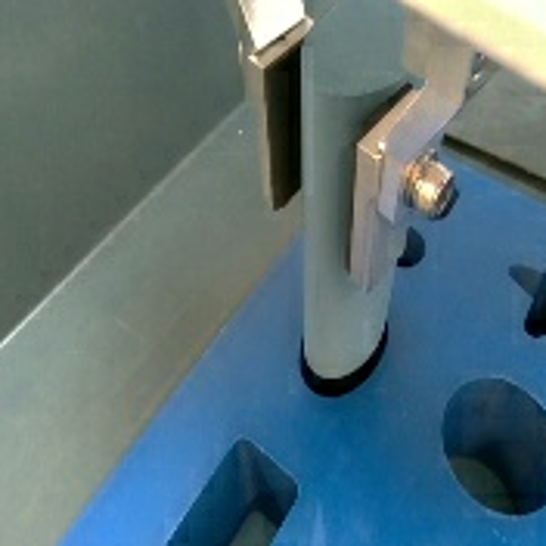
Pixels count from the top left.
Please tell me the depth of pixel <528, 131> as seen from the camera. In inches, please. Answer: 12.3 in
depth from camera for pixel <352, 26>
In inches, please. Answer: 5.1 in
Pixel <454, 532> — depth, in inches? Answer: 6.0 in
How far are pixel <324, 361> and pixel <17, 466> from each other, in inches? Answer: 6.2 in
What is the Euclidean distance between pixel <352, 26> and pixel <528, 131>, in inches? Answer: 9.3 in
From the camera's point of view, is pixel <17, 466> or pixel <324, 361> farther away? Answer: pixel <17, 466>
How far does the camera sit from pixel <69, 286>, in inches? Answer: 11.6 in
